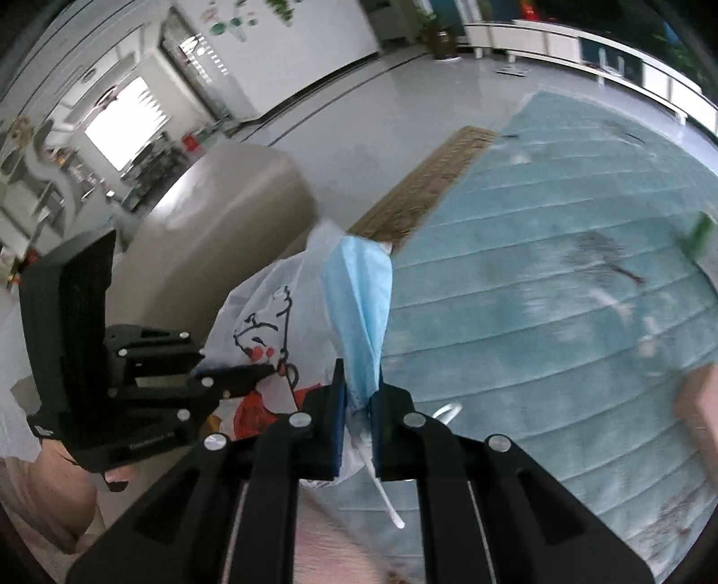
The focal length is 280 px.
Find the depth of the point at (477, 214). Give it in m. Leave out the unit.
0.234

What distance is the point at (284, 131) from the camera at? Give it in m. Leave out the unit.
2.049

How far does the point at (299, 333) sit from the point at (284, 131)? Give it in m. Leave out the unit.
2.501

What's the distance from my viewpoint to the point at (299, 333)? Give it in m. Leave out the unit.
0.140

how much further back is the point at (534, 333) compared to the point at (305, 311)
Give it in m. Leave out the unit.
0.023

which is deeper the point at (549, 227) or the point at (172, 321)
point at (172, 321)

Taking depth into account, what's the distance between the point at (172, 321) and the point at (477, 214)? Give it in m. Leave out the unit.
0.832

